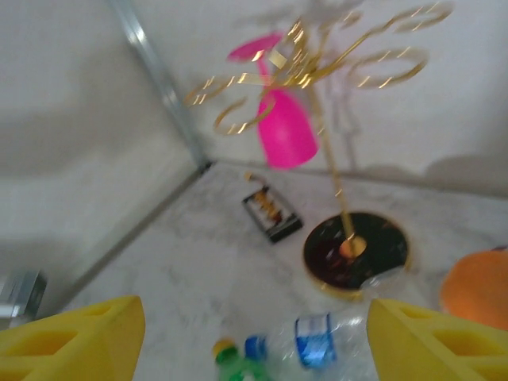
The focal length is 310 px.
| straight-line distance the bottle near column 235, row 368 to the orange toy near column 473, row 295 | 0.25 metres. |
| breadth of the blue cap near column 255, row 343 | 0.03 metres. |
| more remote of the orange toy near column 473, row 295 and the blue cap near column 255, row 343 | The blue cap. |
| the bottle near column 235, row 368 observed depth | 0.34 metres. |
